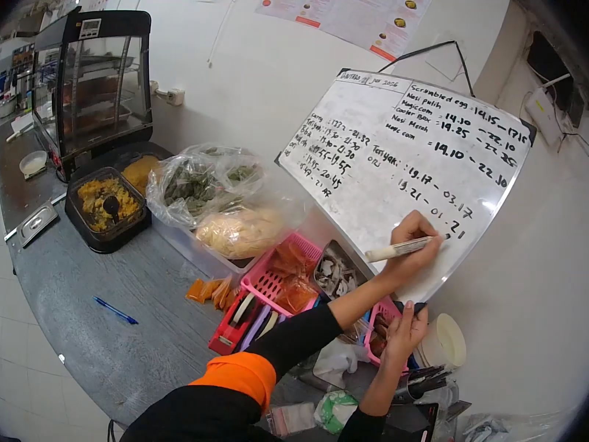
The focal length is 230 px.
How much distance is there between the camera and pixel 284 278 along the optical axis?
2.176ft

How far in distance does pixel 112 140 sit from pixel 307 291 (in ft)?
3.106

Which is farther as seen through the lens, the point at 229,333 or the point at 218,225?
the point at 218,225

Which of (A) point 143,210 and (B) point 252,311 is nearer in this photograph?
(B) point 252,311

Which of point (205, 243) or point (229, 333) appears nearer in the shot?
point (229, 333)

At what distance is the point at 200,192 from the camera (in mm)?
577

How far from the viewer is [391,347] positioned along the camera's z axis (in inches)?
10.35

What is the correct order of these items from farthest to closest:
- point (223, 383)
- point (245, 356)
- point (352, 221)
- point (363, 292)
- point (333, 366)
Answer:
point (333, 366) → point (352, 221) → point (363, 292) → point (245, 356) → point (223, 383)

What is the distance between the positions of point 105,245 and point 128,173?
0.922 feet

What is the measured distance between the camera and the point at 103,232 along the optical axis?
48.7 cm

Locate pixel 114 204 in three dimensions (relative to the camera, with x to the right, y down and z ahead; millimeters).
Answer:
(-561, -57, 542)

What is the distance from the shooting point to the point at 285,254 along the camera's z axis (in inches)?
27.17

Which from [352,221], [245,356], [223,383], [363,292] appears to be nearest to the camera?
[223,383]

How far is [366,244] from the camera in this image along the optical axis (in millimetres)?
383

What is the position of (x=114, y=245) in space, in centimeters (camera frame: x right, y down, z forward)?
(-52.1, 6.5, 50.3)

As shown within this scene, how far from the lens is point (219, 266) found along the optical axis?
59.5cm

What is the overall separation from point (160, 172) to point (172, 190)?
64mm

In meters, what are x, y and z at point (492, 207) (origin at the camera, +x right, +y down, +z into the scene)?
(0.293, -0.023, 0.237)

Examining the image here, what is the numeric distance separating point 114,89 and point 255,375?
982 mm

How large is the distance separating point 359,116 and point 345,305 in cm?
43.5

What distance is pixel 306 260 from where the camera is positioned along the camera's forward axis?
748mm

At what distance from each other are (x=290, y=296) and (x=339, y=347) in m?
0.200

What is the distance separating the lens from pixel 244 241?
0.492 metres
